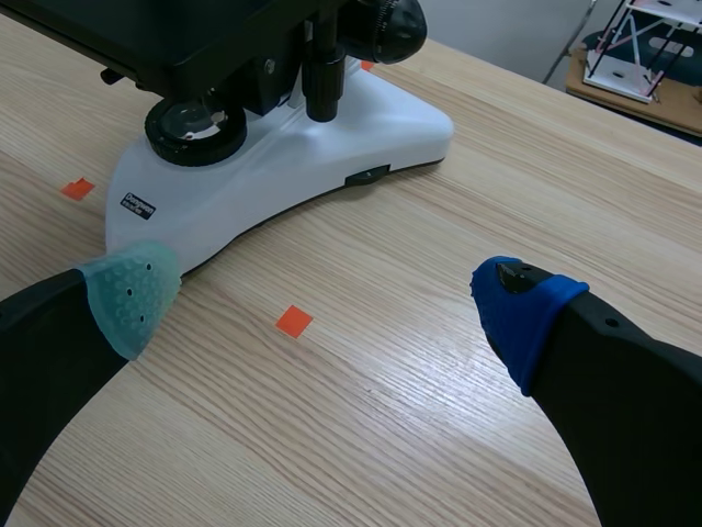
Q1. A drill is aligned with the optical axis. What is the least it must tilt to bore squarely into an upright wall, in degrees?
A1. 58

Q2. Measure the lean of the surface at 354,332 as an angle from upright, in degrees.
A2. 90

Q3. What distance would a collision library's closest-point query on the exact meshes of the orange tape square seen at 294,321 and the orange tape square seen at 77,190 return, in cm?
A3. 19.4

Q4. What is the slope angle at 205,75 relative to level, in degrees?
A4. 84

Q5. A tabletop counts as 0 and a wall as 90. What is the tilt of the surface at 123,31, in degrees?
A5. 4

